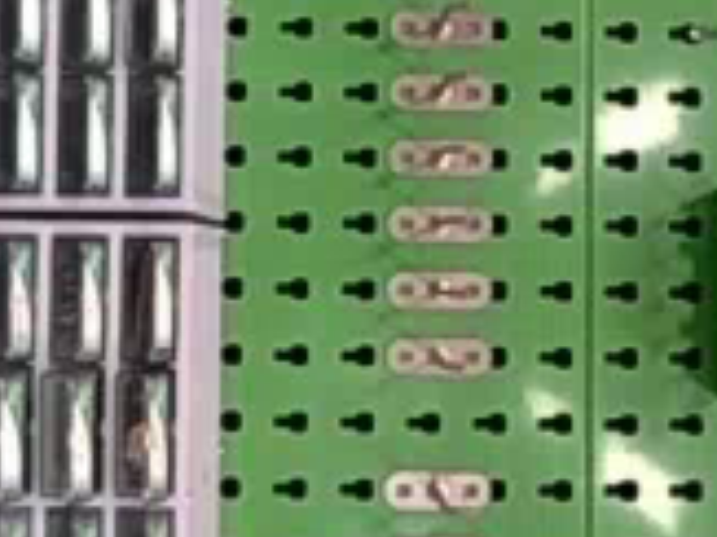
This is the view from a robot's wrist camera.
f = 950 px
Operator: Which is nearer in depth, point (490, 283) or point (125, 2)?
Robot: point (125, 2)
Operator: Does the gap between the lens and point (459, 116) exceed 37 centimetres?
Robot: yep
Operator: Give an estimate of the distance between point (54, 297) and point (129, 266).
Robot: about 4.7 centimetres
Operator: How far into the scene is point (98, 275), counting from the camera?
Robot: about 54.9 centimetres
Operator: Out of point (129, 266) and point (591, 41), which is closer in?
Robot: point (129, 266)
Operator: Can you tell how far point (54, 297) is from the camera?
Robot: about 55.3 centimetres
